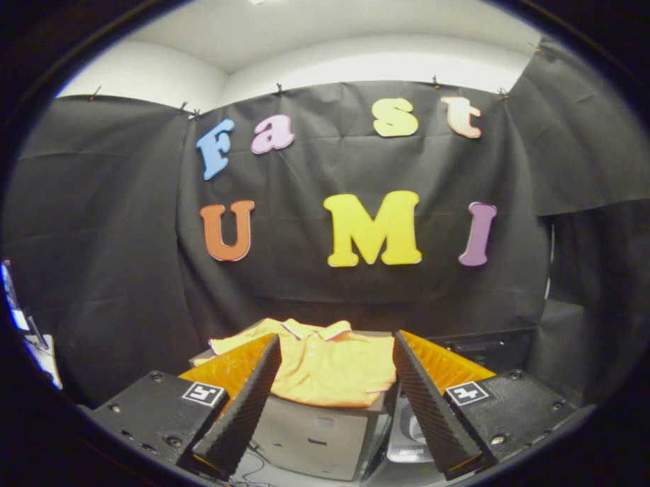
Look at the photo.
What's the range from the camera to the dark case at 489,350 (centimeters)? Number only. 39.3
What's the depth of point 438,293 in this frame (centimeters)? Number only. 80.6
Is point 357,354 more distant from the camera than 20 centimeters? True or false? True.
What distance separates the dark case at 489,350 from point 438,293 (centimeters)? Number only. 42.3
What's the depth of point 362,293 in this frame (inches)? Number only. 34.9
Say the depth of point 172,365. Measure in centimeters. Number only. 82.0
